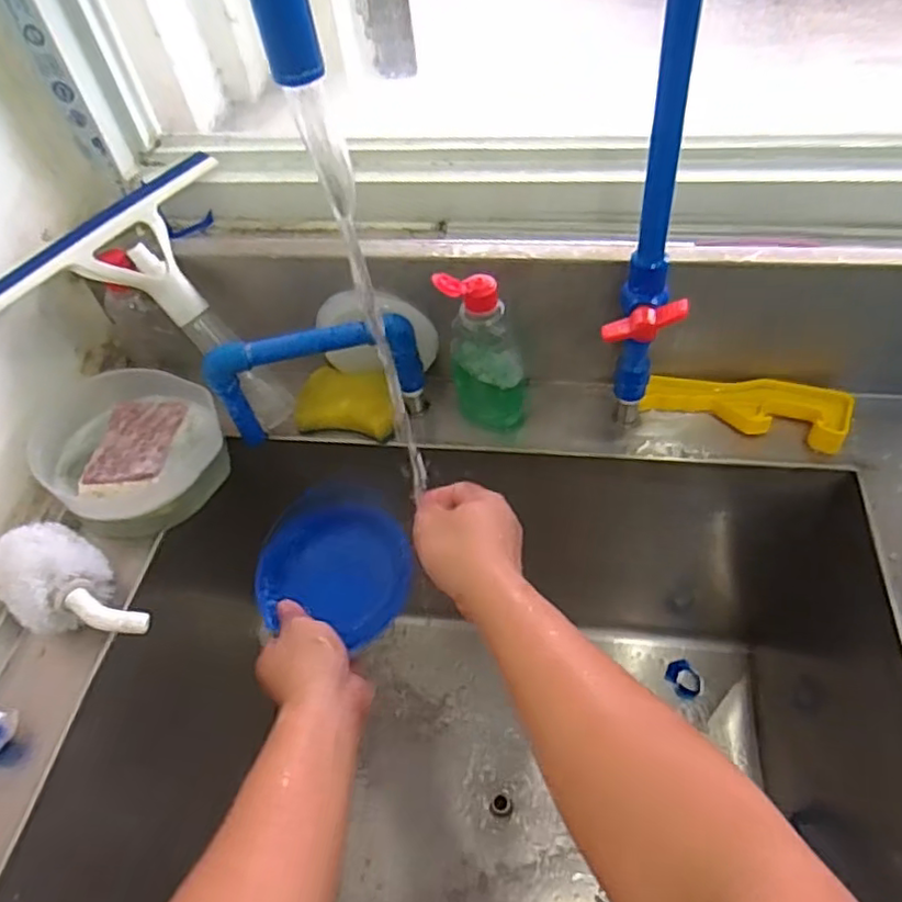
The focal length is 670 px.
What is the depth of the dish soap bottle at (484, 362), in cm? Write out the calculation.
Opposite edges: (468, 275), (501, 432)
Real size ~ 14.0 cm
Apparent size = sqrt((501 - 468)**2 + (432 - 275)**2) = 160 px
Depth = focal length * real size / apparent size = 670 * 14.0 / 160 = 58.6 cm
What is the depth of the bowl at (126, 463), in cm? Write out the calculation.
Opposite edges: (27, 452), (229, 454)
Real size ~ 18.4 cm
Apparent size = sqrt((229 - 27)**2 + (454 - 452)**2) = 202 px
Depth = focal length * real size / apparent size = 670 * 18.4 / 202 = 61.0 cm
